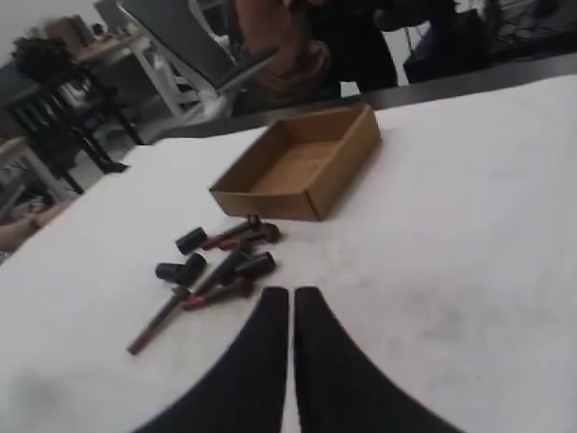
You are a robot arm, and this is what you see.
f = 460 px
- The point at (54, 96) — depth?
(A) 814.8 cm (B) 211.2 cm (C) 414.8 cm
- (B)
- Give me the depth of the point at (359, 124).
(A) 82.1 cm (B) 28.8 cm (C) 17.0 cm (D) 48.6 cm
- (D)
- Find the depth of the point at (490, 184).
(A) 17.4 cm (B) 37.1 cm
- (B)
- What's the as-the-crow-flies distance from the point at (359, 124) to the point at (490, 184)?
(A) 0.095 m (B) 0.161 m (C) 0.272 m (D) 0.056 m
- (B)
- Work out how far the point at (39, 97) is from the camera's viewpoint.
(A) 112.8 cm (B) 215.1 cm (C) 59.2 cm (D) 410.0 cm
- (B)
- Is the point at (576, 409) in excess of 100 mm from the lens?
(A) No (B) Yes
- (B)
